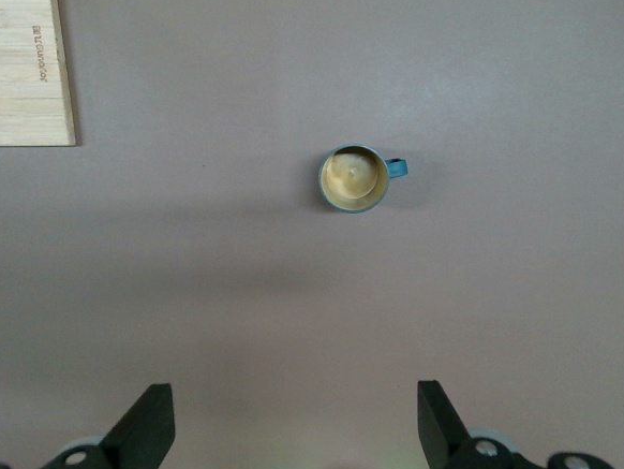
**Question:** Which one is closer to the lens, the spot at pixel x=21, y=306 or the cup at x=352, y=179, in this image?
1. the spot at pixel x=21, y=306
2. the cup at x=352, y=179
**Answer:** 2

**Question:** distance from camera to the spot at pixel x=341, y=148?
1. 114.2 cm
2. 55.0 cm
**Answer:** 2

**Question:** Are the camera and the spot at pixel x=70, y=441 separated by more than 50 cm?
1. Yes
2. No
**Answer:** 1

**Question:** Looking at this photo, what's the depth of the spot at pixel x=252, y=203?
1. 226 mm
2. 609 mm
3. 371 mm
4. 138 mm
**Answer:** 2

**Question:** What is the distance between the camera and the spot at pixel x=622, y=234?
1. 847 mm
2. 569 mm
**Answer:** 2

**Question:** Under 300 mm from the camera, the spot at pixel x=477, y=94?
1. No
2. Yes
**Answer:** 1

